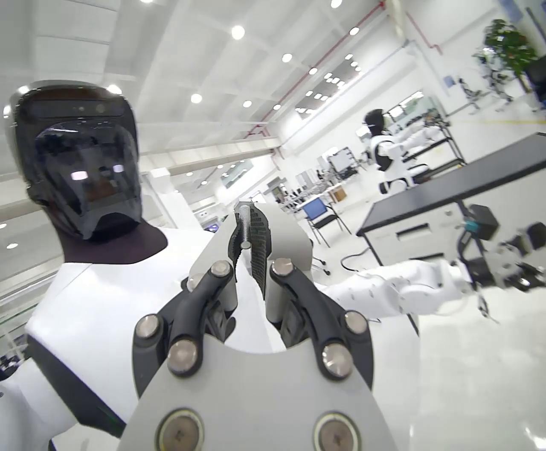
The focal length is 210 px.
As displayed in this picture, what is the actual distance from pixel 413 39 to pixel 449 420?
268.03 inches

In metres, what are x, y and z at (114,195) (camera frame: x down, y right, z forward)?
(-0.032, -0.224, 0.306)

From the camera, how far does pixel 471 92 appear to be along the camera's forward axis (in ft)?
12.601

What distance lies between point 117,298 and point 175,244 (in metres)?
0.103

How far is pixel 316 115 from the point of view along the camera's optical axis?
22.463ft

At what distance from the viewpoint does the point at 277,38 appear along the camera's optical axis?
15.345ft

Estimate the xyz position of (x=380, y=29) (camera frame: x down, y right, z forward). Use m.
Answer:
(-5.003, 3.160, 5.065)

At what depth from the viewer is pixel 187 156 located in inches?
232.22

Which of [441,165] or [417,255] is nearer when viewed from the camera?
[417,255]

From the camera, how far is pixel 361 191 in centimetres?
514.4

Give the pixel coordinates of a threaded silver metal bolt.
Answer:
[242, 224]

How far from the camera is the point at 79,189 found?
0.275 metres

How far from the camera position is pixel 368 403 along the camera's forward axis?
0.157ft

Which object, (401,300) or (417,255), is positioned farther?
(417,255)

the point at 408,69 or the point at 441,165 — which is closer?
the point at 441,165

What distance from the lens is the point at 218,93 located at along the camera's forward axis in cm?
521.0

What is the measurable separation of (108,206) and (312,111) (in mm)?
7825

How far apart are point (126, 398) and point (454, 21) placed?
6.647m
